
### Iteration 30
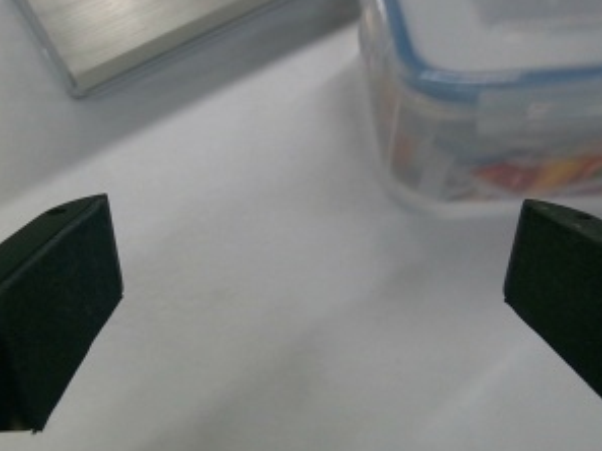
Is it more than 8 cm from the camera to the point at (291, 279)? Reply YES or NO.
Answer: YES

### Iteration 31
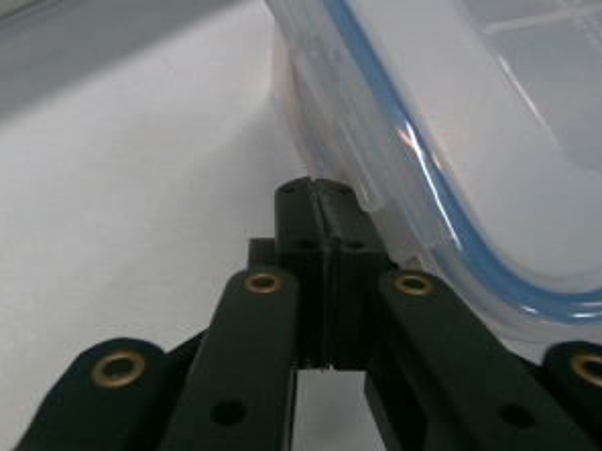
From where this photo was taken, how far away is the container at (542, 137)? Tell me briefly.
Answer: I'd estimate 16.9 cm.
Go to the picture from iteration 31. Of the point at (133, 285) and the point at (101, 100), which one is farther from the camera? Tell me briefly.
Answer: The point at (101, 100) sits farther back.
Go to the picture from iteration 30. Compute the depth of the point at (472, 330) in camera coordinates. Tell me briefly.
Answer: About 15.4 cm.
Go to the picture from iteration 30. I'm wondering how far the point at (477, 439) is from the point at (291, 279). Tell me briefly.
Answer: Close to 7.9 cm.
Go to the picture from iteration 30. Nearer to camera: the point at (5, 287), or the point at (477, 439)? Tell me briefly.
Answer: The point at (5, 287) is nearer the lens.
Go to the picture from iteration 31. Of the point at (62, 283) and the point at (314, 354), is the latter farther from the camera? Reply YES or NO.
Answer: NO
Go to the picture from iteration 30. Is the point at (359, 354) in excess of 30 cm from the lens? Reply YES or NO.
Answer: NO
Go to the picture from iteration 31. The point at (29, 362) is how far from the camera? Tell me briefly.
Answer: Maybe 11.4 cm.
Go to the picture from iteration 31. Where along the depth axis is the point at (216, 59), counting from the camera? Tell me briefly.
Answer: Maybe 16.9 cm.
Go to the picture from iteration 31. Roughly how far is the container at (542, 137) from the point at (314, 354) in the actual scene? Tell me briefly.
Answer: Straight line: 13.5 cm.
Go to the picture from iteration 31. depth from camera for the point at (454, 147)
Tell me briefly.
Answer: Approximately 16.2 cm.
